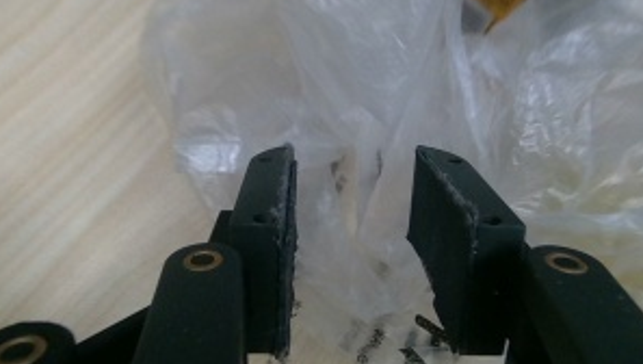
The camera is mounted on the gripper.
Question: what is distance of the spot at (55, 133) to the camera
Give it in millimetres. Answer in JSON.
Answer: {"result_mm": 174}

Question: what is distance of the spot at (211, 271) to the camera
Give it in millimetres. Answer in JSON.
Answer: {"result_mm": 68}

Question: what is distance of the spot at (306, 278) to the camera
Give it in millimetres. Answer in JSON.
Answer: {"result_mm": 147}

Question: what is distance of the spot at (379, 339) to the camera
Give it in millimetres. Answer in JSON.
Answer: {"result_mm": 147}

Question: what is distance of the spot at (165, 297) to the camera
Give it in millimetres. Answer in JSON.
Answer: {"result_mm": 62}

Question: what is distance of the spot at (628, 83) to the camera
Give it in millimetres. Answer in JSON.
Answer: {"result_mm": 183}

